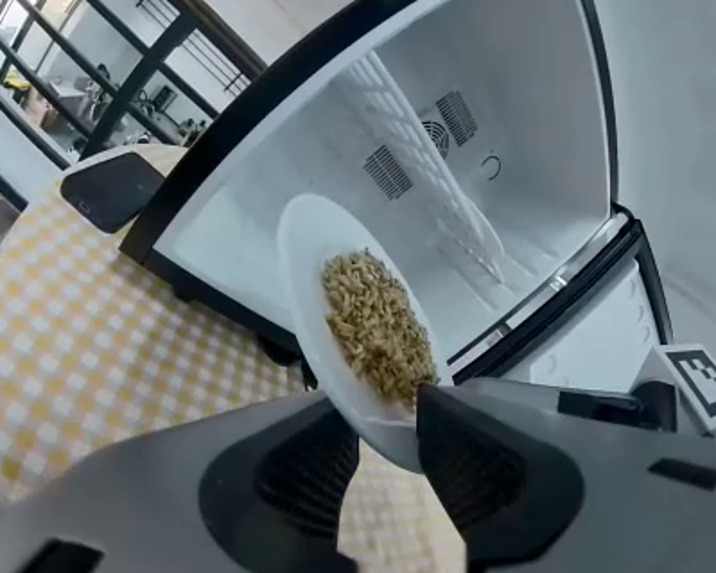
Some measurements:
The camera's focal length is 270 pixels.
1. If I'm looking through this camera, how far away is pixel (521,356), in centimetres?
34.0 cm or so.
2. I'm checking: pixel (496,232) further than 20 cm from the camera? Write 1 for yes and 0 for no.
1
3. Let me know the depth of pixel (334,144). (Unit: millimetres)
It's roughly 353 mm from the lens.
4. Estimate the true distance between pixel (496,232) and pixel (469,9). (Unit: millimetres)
Around 341 mm.
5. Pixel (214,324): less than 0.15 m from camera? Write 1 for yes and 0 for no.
0
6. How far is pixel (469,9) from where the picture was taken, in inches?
8.2 in from the camera.
